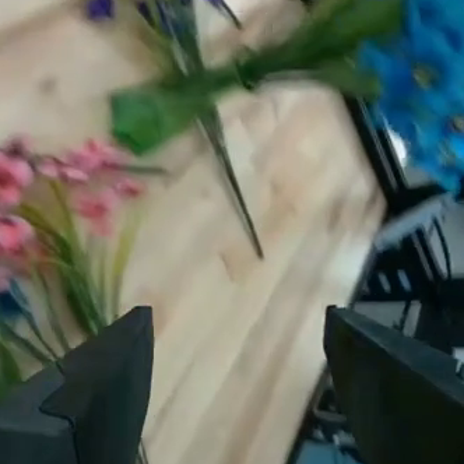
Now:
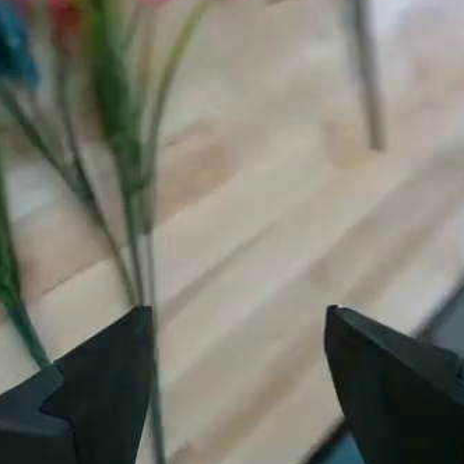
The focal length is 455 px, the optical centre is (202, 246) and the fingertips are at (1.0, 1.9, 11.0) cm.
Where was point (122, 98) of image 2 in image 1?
[92, 303]
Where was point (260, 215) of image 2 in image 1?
[195, 338]
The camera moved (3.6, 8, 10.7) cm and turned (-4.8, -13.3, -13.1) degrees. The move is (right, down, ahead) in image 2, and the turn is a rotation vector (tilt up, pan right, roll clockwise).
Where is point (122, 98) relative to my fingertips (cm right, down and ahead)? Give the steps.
Same point in image 1: (92, 303)
Lens distortion: small
With the camera's turn undone = (92, 303) rotated by (4.8, 13.3, 13.1) degrees = (194, 250)
Disparity in y = 250 - 98 = 152 px
Pixels from centre = 250 - 246 = 4 px
Depth = (focal length * move down - pixels from centre * move ahead) / disparity = (455 * 8 - 4 * 10.7) / 152 = (3640 - 42.8) / 152 = 3597.2 / 152 = 23.7 cm
Right of the camera = (x - centre x) * depth / focal length = (122 - 202) * 23.7 / 455 = -4.2 cm
Down from the camera = (y - centre y) * depth / focal length = (98 - 246) * 23.7 / 455 = -7.7 cm
Offset = (right, down, depth) - fingertips = (-4.2, -7.7, 23.7) - (1.0, 1.9, 11.0) = (-5.2, -9.6, 12.7) cm
Between the fingers? no
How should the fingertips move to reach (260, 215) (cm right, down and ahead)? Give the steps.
Same point in image 1: (195, 338)
Lens distortion: small
With the camera's turn undone = (195, 338) rotated by (4.8, 13.3, 13.1) degrees = (284, 309)
Disparity in y = 309 - 215 = 94 px
Pixels from centre = 309 - 246 = 63 px
Depth = (focal length * move down - pixels from centre * move ahead) / disparity = (455 * 8 - 63 * 10.7) / 94 = (3640 - 674.1) / 94 = 2965.9 / 94 = 31.6 cm
Right of the camera = (x - centre x) * depth / focal length = (260 - 202) * 31.6 / 455 = 4.0 cm
Down from the camera = (y - centre y) * depth / focal length = (215 - 246) * 31.6 / 455 = -2.2 cm
Offset = (right, down, depth) - fingertips = (4.0, -2.2, 31.6) - (1.0, 1.9, 11.0) = (3.0, -4.1, 20.6) cm
Between the fingers? no
